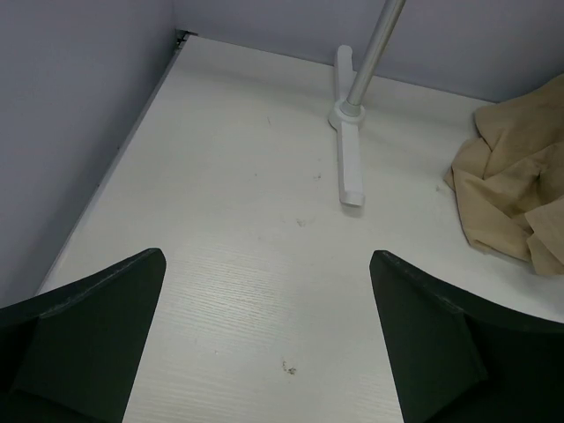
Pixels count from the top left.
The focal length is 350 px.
Prompt: Is point column 292, row 217 further away from the camera than point column 508, row 371?
1: No
2: Yes
Response: 2

Prompt: Estimate how far from the lens point column 357, row 235 is.
1: 100.0 centimeters
2: 210.5 centimeters
3: 22.5 centimeters
4: 47.5 centimeters
Response: 4

Prompt: What's the depth to point column 353, row 164?
1: 51.6 centimeters
2: 110.7 centimeters
Response: 1

Prompt: distance from camera to point column 313, row 404?
1: 5.8 centimeters
2: 10.7 centimeters
3: 19.6 centimeters
4: 35.9 centimeters
Response: 4

Prompt: quick q: point column 458, row 268 farther from cam than point column 515, row 316?
1: Yes
2: No
Response: 1

Prompt: Estimate how far point column 353, row 164 lies from point column 313, row 404 in the physical scene.
1: 66.8 centimeters
2: 32.6 centimeters
Response: 2

